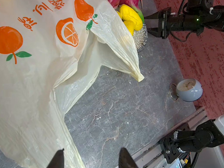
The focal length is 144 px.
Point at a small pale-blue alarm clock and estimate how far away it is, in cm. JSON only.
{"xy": [188, 90], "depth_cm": 54.8}
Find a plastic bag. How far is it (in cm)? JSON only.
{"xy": [12, 47], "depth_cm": 20.4}
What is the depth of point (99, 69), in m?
0.397
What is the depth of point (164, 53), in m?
0.673
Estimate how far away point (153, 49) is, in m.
0.632
